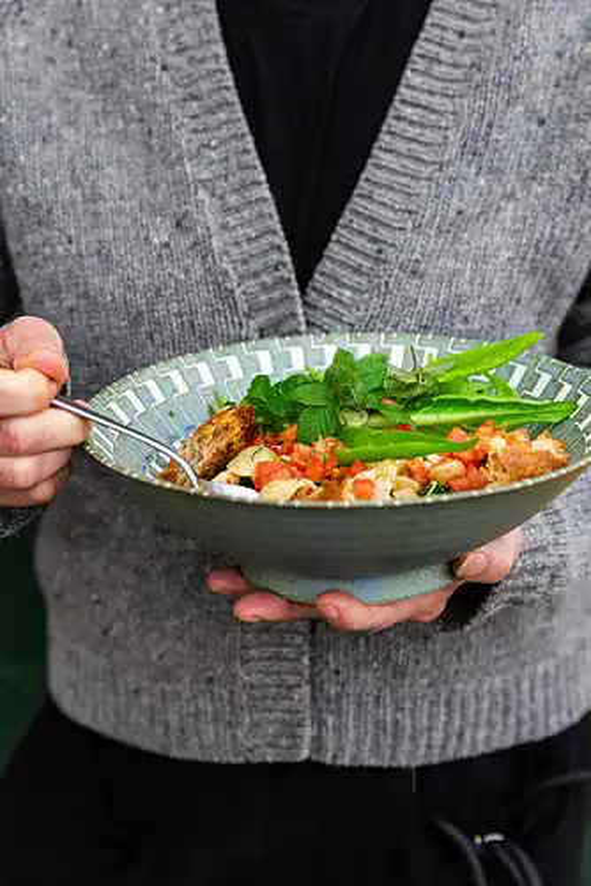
Please report the distance between the lens and the surface at 466,701. Answer in cm. Roughly is fine.
I'd say 110 cm.

The metal spoon at pixel 158,448 is how far from the camera (cm)? Roughly is fine.
I'd say 88 cm.

In this picture, how far from the camera is the bowl foot (cm)? Roughly is fine.
It's about 90 cm away.

So how far is the bowl foot at pixel 353,586 from the metal spoon at pixel 158,448 (cm)? Roughly is fine.
Around 12 cm.

Estimate how far from the lens the surface at 434,736 is. Answer in cm. Roughly is fine.
The depth is 110 cm.

Along the viewing direction, how far away is the surface at 172,672 (cm)? Roughly is fine.
Looks like 110 cm.

Distance from the surface at 307,669 to the surface at 172,672 (cm)? Roughly is fine.
They're about 9 cm apart.

